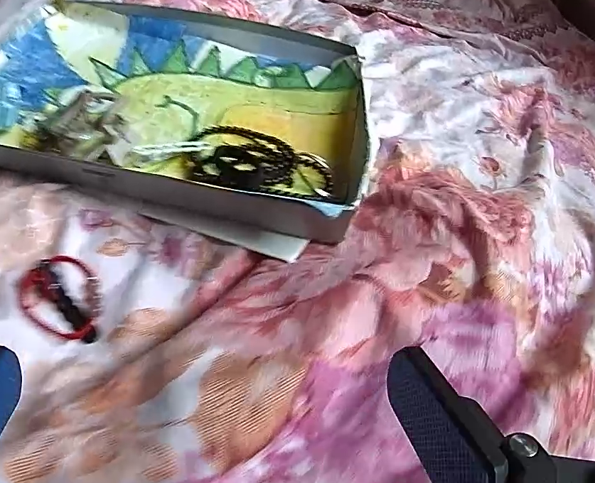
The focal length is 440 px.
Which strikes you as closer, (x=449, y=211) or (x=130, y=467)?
(x=130, y=467)

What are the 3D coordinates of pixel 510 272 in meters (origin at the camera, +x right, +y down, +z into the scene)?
(0.133, 0.019, 0.247)

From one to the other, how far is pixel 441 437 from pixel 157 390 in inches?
4.75

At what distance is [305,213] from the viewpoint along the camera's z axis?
0.874ft

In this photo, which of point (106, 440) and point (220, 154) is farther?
point (220, 154)

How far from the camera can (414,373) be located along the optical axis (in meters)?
0.101

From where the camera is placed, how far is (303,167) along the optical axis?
0.308 meters

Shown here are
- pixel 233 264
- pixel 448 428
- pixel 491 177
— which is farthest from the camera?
pixel 491 177

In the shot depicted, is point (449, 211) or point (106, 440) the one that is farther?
point (449, 211)

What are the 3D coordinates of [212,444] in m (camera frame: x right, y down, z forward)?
(-0.030, 0.080, 0.156)

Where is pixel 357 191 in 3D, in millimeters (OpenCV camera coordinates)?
(39, -32, 280)

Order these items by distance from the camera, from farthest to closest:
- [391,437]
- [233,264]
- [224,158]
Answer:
[224,158] → [233,264] → [391,437]

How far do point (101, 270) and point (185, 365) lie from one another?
3.98 inches

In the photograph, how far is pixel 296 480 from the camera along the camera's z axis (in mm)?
164

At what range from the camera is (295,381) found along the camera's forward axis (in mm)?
181

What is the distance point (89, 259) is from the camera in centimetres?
24.3

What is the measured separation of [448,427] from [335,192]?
23.3cm

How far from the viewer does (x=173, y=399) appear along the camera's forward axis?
0.162 meters

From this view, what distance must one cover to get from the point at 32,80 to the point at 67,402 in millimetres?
328

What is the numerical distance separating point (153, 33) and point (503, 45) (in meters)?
0.951

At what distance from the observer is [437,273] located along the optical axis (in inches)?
9.53

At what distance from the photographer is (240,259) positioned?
0.275 metres

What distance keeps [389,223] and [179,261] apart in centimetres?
14.1
